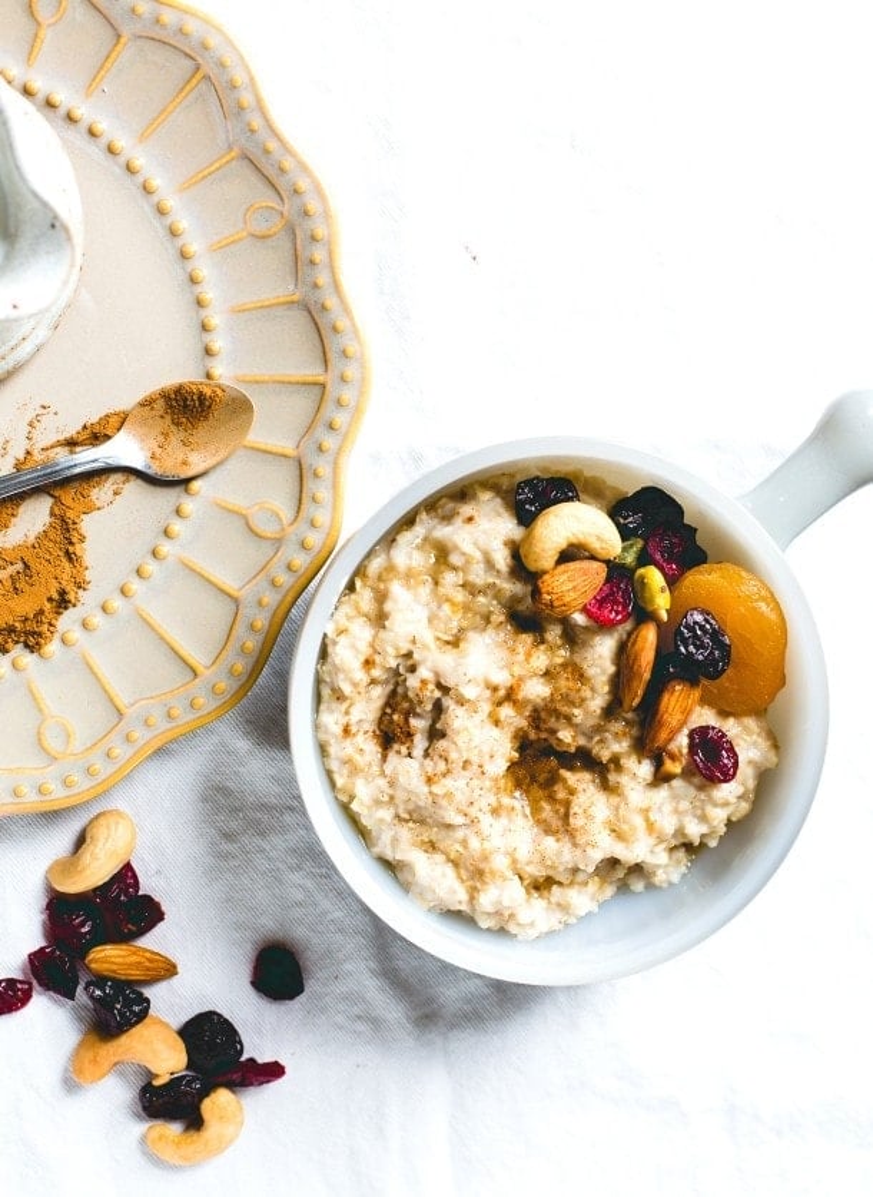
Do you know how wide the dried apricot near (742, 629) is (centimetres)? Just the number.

3.7

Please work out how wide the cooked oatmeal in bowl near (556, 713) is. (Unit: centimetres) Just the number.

12.8

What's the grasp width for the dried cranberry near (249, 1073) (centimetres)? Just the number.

0.8

